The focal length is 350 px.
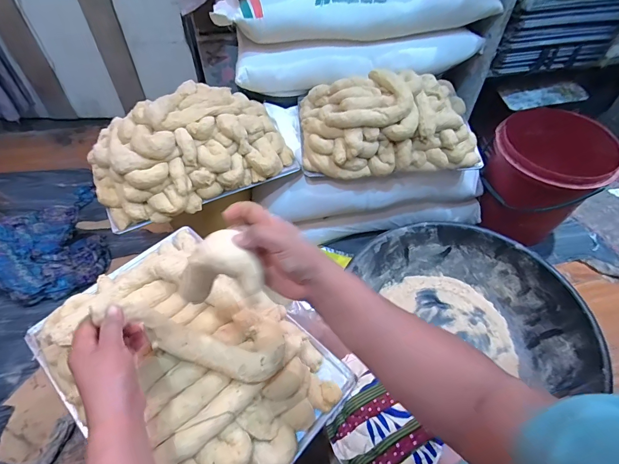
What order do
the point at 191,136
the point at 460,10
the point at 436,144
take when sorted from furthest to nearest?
1. the point at 460,10
2. the point at 436,144
3. the point at 191,136

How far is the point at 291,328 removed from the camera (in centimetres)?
54.8

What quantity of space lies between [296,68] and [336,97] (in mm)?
179

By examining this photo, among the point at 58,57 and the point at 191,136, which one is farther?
the point at 58,57

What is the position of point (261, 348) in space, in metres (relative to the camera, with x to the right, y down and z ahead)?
(-0.065, 0.157, 0.465)

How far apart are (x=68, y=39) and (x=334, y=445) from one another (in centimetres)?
144.9

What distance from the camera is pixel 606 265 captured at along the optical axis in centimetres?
99.3

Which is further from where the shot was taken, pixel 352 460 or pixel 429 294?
pixel 429 294

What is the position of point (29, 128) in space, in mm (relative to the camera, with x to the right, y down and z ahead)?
(-1113, -411, 1360)

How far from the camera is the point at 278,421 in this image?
1.591ft

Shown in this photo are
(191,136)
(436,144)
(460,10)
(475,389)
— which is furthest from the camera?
(460,10)

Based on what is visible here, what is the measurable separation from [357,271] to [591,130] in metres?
0.67

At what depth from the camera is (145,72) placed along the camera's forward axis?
1276mm

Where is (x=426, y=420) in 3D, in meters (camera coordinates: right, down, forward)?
(0.124, 0.199, 0.368)

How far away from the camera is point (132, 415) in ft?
1.12

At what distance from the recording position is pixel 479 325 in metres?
0.92

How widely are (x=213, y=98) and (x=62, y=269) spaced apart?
0.66 m

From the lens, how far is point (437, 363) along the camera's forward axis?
14.04 inches

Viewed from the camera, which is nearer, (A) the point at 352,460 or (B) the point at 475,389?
(B) the point at 475,389

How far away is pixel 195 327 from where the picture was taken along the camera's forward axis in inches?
20.10

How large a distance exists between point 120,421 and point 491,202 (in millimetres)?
1047

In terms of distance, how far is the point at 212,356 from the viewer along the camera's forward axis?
17.86 inches

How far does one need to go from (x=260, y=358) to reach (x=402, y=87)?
0.65m
